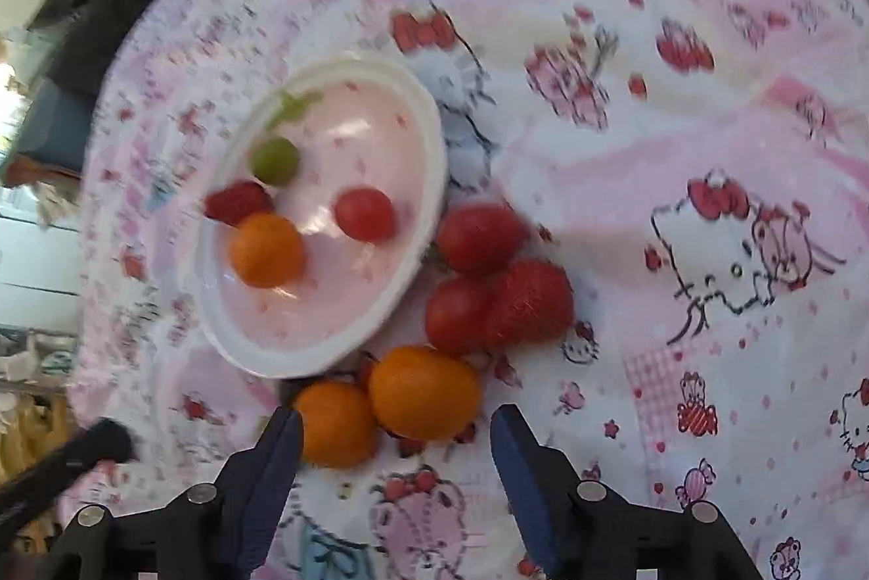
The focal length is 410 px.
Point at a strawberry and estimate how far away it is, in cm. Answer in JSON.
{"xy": [531, 308], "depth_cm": 13.6}
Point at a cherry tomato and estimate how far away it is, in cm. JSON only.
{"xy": [364, 213], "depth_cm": 19.4}
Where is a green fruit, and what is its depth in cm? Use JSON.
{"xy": [272, 160], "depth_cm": 24.2}
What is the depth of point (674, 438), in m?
0.109
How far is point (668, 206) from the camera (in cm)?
11.9
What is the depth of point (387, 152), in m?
0.214
